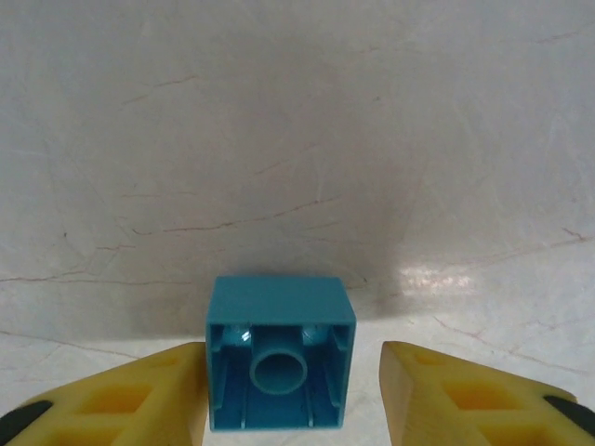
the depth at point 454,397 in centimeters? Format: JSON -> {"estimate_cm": 7.0}
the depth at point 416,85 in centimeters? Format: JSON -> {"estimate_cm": 8.3}
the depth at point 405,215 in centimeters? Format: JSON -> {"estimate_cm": 9.4}
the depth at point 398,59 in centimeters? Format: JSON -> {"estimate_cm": 8.0}
